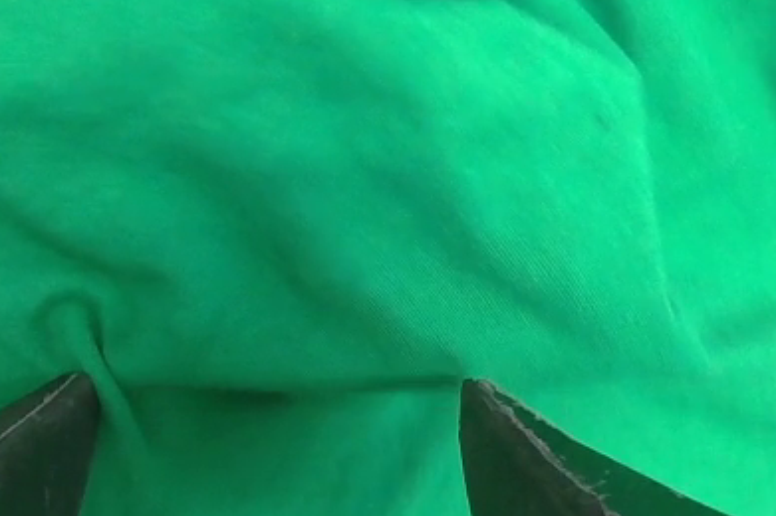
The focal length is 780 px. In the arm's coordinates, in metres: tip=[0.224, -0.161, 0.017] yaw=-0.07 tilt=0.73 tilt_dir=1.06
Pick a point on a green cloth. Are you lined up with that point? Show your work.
Green cloth: pixel (288, 114)
Spot straight below the gripper: (273, 398)
Offset right in the picture ≈ 0.003 m
Offset up in the picture ≈ 0.053 m
Picture right, in the arm's axes = (cos(yaw), sin(yaw)) = (cos(-0.07), sin(-0.07)) = (0.998, -0.070)
Picture up, in the arm's axes = (-sin(yaw), cos(yaw)) = (0.070, 0.998)
Move = offset right × picture right + offset up × picture up = 0.003 × (0.998, -0.070) + 0.053 × (0.070, 0.998) = (0.007, 0.053) m
Goal = tip + move = (0.224, -0.161) + (0.007, 0.053) = (0.231, -0.108) m
Distance to move = √(0.007² + 0.053²) = 0.053 m
Lined up (within 0.02 m)? 0.053 ≥ 0.02, so no
